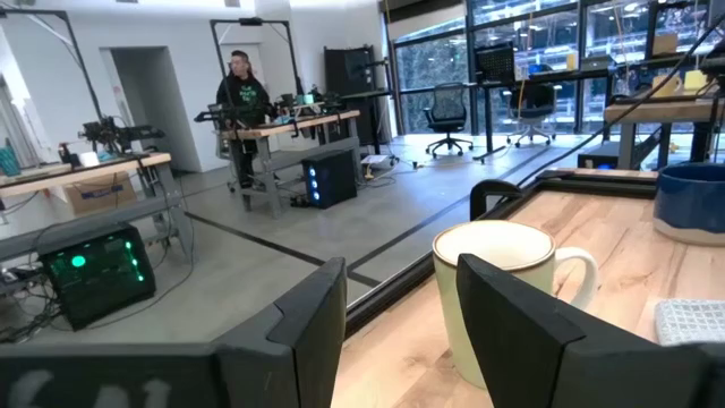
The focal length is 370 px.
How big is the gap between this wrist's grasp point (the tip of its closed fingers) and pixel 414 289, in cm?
36.1

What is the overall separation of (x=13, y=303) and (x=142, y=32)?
3.59m

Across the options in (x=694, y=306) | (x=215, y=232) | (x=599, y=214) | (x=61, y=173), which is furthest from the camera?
(x=215, y=232)

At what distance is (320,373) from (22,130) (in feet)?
16.35

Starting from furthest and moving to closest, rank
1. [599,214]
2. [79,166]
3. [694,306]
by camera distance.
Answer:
[79,166]
[599,214]
[694,306]

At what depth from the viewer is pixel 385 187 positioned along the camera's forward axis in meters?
3.82

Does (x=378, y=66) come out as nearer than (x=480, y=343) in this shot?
No

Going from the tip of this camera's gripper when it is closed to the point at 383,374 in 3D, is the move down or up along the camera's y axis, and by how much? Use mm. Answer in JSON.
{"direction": "down", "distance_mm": 132}

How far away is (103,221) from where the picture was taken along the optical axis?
2.11m

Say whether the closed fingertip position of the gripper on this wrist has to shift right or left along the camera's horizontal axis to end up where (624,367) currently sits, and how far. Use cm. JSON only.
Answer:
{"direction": "right", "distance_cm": 2.2}

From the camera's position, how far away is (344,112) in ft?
11.42

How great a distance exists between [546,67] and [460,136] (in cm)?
160.2

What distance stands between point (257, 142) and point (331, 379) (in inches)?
131.10

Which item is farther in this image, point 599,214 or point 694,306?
point 599,214

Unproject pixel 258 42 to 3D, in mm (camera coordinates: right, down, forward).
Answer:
(-1475, -2265, 5014)

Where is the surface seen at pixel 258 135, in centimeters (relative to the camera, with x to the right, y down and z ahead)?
(-91.0, -60.9, 310.6)

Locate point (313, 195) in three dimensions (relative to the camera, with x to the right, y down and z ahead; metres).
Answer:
(-0.501, -0.112, 3.476)

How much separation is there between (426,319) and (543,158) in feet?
13.74

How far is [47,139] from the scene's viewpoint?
3634mm

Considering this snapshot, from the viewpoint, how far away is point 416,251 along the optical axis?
2.38 metres

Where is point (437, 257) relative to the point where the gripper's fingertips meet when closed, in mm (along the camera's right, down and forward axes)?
(47, 21, 182)

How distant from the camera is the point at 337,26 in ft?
16.50

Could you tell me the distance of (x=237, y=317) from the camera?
6.284 feet

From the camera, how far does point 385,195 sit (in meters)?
3.58

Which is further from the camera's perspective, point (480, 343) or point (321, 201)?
point (321, 201)

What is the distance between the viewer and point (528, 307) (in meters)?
0.07

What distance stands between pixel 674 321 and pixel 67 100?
494.8 cm
